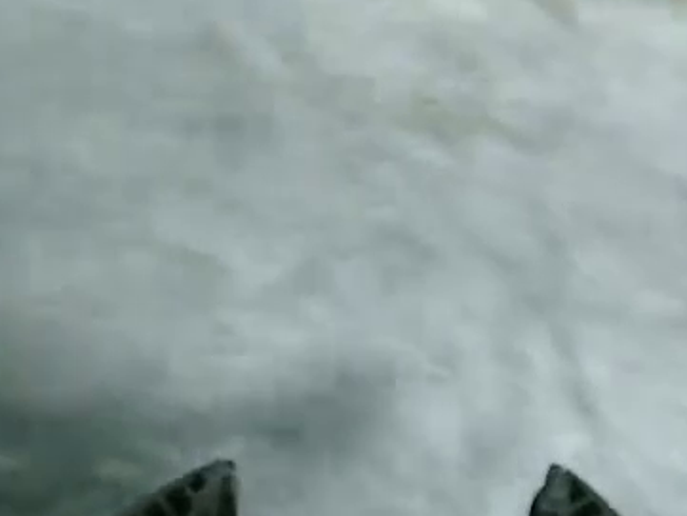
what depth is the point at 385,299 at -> 16.5 cm
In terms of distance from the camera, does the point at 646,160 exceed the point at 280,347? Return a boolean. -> True
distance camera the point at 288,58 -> 18.0 cm
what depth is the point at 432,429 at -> 15.8 cm
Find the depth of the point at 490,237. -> 17.3 cm
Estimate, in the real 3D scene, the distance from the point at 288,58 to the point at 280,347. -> 6.2 cm
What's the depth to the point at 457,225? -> 17.3 cm
